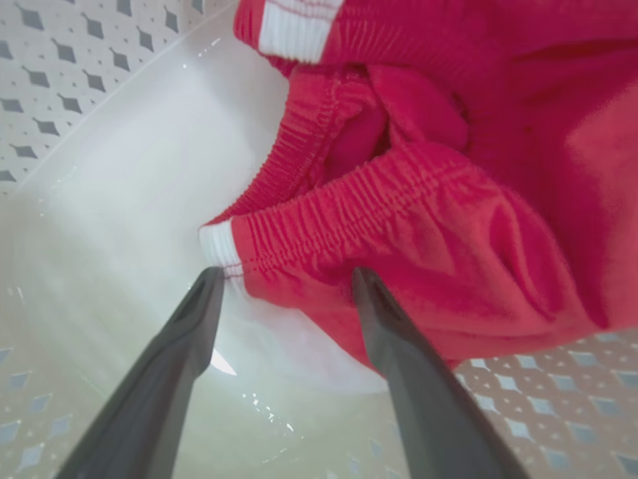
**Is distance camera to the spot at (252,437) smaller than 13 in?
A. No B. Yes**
B

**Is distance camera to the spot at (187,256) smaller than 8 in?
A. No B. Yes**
B

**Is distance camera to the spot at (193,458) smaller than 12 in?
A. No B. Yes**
B

